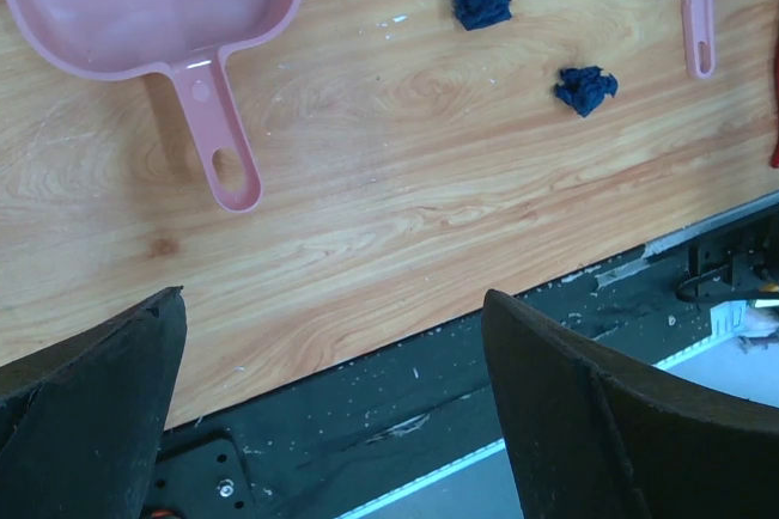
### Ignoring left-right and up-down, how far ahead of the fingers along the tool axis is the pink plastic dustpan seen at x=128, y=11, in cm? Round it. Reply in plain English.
18 cm ahead.

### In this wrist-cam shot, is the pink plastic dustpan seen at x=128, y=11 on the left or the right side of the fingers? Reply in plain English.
My answer: left.

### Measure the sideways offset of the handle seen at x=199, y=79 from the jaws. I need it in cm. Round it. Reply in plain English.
Looks like 7 cm to the left.

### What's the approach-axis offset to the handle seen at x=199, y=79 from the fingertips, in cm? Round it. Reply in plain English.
14 cm more.

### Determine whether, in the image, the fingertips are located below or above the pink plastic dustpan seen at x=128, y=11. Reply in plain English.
In the image, the fingertips are below the pink plastic dustpan seen at x=128, y=11.

